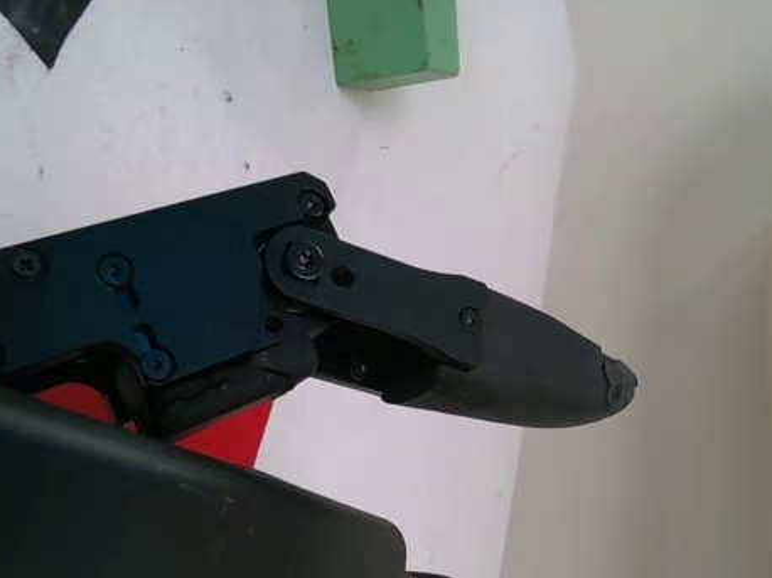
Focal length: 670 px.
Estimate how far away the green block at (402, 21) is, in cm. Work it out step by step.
Physical span ≈ 6.1 cm
Edges: (331, 30), (455, 16)
Apparent span = √((455 − 331)² + (30 − 16)²) = 125 px
Distance from the camera = focal length × physical span ÷ apparent span = 670 × 6.1 ÷ 125 = 32.7 cm
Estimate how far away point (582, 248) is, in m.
1.10
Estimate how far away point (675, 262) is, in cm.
102.0
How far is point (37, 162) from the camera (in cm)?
17.9
